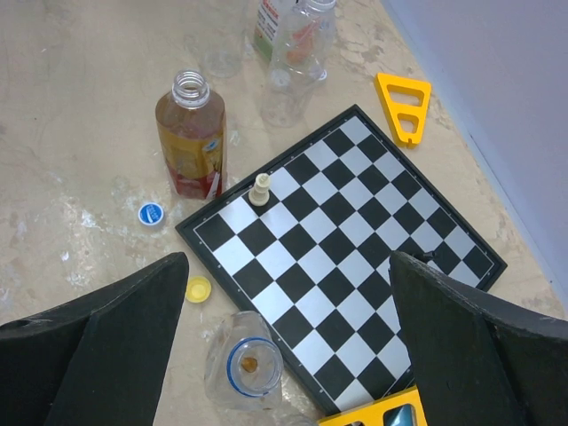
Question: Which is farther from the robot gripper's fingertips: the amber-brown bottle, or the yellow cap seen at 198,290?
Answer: The yellow cap.

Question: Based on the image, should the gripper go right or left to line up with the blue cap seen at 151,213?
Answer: Left.

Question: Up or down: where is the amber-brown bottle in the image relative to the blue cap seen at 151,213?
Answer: Up.

